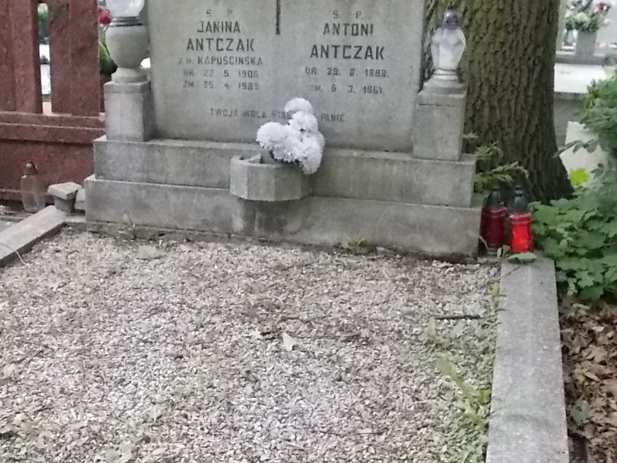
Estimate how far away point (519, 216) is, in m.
3.573
